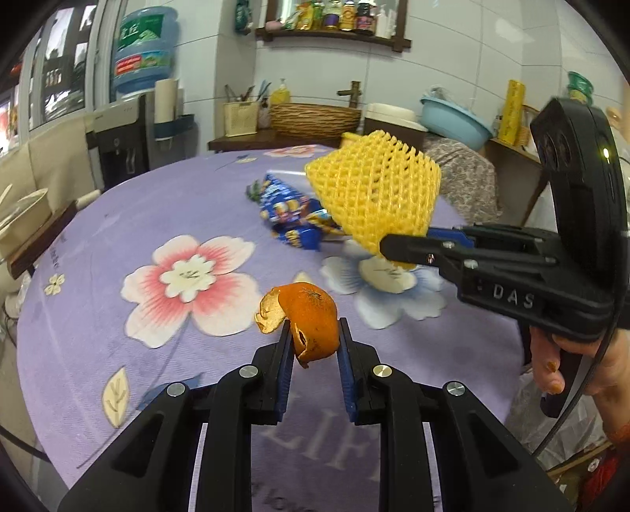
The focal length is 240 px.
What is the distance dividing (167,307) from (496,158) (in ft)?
5.117

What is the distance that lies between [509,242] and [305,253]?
20.8 centimetres

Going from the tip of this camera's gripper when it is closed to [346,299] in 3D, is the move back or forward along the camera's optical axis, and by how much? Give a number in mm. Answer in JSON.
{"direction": "forward", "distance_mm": 97}

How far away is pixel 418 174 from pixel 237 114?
0.978 m

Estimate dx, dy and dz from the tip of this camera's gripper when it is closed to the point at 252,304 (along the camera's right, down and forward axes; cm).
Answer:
(-5.7, 0.1, 7.9)

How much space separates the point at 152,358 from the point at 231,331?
0.073m

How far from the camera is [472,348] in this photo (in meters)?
0.189

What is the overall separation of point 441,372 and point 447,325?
55 millimetres

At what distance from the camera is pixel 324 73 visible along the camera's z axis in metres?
0.940

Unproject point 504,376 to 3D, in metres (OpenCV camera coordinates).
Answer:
(0.182, 0.108, 0.162)

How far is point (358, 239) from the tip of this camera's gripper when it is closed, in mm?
69

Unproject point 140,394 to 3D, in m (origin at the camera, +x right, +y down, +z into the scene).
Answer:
(-0.130, 0.096, 0.124)

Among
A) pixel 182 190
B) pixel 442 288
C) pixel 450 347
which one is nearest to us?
pixel 450 347

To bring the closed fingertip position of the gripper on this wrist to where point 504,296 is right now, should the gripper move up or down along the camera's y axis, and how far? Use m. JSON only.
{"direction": "up", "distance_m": 0.022}

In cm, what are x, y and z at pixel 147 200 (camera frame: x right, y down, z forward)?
(-29.3, -11.1, 33.5)

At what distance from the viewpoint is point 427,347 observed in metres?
0.190

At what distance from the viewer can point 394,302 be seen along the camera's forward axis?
0.757ft

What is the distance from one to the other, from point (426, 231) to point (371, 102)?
3.888 ft

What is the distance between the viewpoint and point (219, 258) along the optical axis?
0.251 metres

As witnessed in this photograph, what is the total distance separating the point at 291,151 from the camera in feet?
1.788

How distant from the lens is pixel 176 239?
0.269 meters

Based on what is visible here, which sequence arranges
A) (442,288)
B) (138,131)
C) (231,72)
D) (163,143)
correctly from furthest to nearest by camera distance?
(231,72) → (163,143) → (138,131) → (442,288)

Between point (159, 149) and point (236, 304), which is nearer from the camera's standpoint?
point (236, 304)

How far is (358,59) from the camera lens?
0.865 meters

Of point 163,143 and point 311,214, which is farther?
point 163,143

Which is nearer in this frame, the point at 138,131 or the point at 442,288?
the point at 442,288

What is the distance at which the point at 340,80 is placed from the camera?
0.953m
